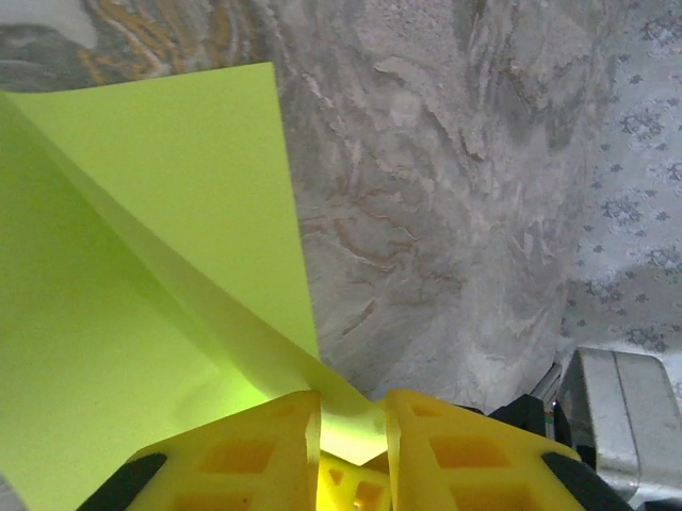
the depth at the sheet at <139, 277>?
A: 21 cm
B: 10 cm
B
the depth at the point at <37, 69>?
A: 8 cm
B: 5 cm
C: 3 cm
A
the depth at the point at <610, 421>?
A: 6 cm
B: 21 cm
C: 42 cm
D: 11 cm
D
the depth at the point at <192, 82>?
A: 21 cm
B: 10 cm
B
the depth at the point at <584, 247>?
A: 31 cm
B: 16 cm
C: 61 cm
C
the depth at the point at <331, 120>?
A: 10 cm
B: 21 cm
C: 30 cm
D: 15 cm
D
